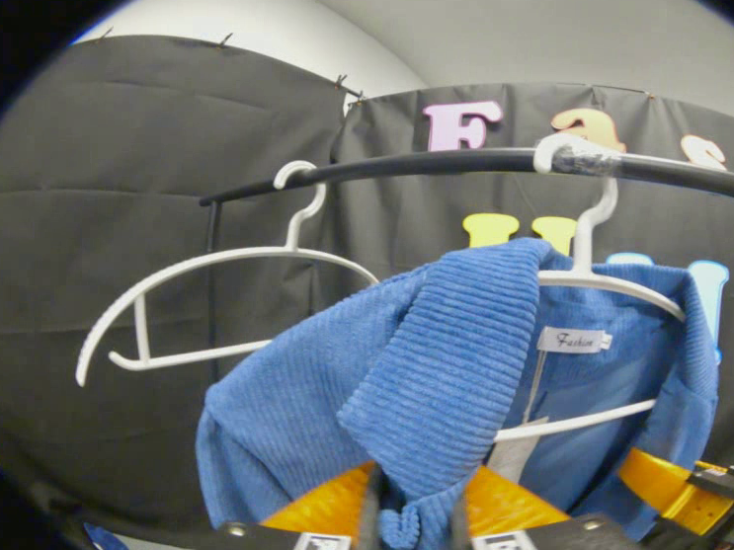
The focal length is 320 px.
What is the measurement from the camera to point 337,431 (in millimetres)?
127

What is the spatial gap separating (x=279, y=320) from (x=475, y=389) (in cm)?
98.4

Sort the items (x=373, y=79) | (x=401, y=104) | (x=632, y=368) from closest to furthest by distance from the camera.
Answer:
(x=632, y=368) → (x=401, y=104) → (x=373, y=79)

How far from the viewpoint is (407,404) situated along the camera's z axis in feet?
0.33

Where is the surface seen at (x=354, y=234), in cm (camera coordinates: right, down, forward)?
(-4.4, -15.1, 103.1)

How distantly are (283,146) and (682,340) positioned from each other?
1.25m

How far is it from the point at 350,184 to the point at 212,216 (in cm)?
69.5

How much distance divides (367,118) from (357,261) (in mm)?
721

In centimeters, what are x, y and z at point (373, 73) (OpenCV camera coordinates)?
(-2.5, -191.2, 212.6)

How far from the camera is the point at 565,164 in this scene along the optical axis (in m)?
0.15

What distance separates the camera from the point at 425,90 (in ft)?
3.56

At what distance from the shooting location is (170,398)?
77.8cm

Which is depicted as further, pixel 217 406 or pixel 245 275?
pixel 245 275

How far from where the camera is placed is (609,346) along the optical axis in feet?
0.53

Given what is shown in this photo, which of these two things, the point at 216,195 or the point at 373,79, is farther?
the point at 373,79

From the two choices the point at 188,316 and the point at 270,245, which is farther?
the point at 270,245

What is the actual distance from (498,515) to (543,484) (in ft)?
0.43

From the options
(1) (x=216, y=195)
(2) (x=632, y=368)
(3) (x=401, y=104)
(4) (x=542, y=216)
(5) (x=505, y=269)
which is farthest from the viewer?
(3) (x=401, y=104)

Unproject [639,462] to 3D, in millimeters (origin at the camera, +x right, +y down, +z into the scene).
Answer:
(139, 110, 87)

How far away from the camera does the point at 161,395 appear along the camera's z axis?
756mm

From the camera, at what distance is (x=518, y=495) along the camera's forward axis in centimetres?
7.0

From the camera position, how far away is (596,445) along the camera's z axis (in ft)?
0.45

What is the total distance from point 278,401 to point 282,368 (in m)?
0.02
